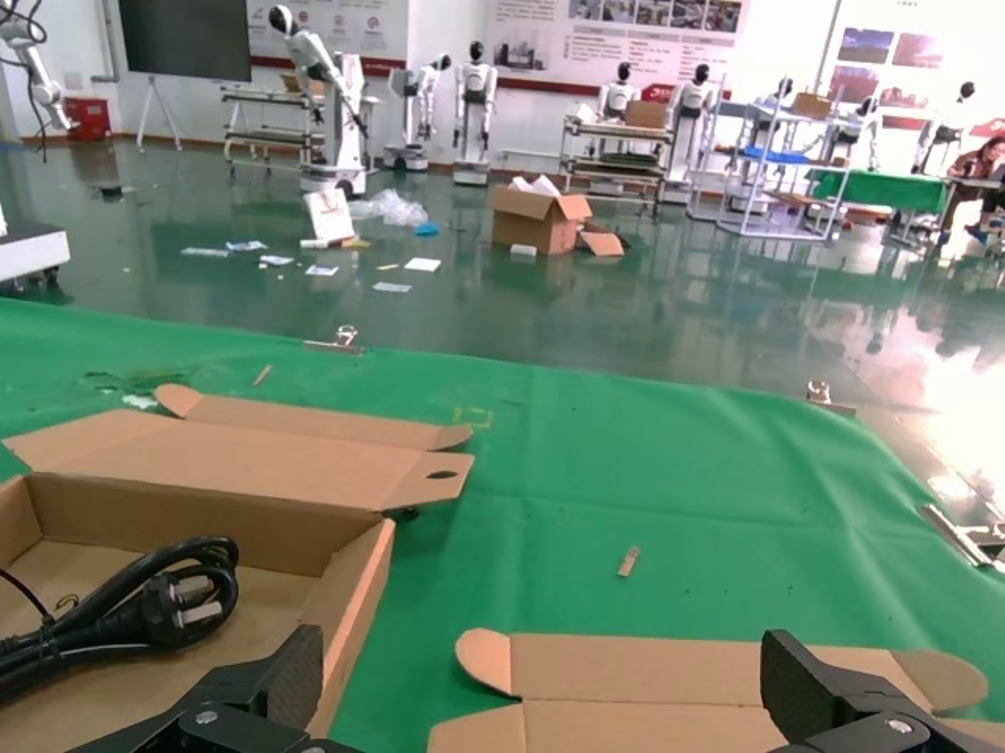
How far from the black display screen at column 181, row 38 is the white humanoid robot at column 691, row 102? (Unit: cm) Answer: Just about 455.0 centimeters.
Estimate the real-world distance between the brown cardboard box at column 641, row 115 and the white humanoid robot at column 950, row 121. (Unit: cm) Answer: I'd say 248.3 centimeters.
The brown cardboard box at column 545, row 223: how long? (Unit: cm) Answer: Approximately 57.2 centimeters.
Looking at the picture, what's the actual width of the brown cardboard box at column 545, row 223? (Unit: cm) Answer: About 36.0 centimeters across.
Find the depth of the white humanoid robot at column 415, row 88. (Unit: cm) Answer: I'd estimate 567.4 centimeters.
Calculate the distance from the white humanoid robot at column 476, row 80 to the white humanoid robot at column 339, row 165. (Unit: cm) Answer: 148.7 centimeters
